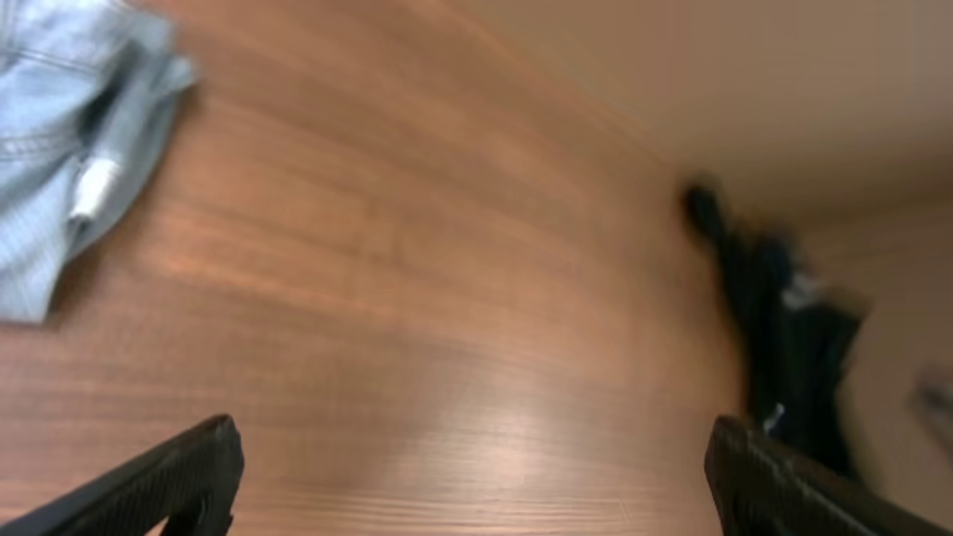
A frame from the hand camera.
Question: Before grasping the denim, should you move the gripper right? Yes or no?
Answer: No

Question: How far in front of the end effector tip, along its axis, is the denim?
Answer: 0.188 m

